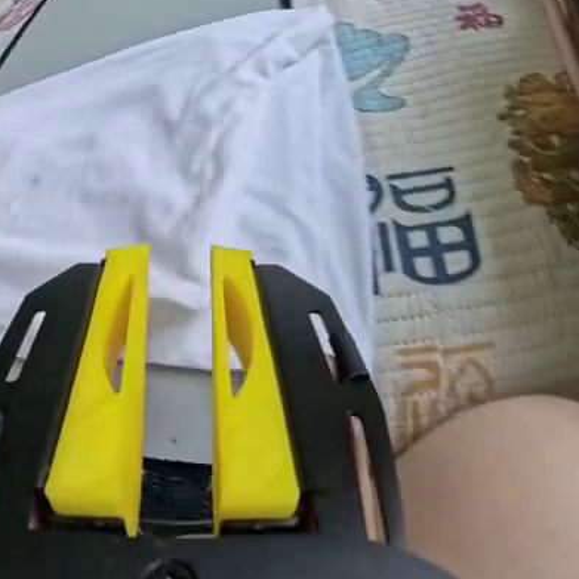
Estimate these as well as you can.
### Give the range difference of point column 405, row 79 relative to point column 179, row 430. Tell me briefly.
Depth-wise, point column 405, row 79 exceeds point column 179, row 430 by 114 millimetres.

### Am I right that point column 437, row 298 is closer to the camera than point column 14, row 25, or not? Write 1 for yes and 0 for no.
1

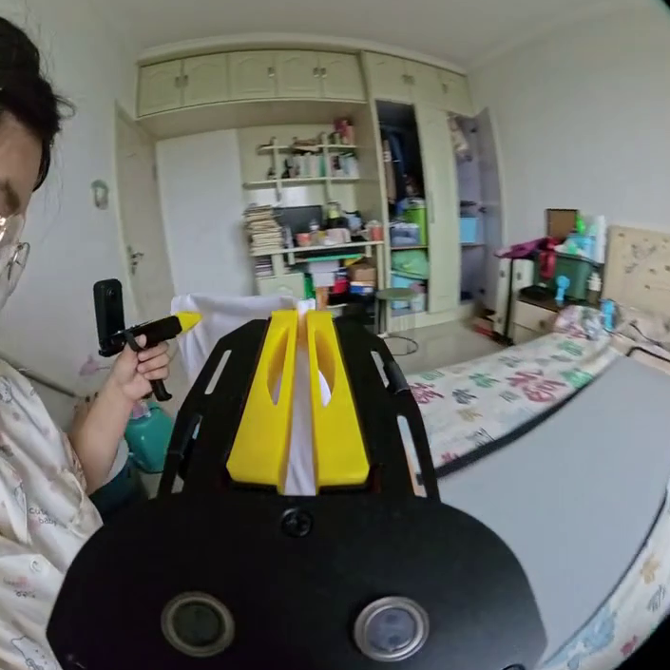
### Am I right that point column 324, row 112 is closer to the camera than point column 165, row 124, or not? Write 1 for yes and 0 for no.
0

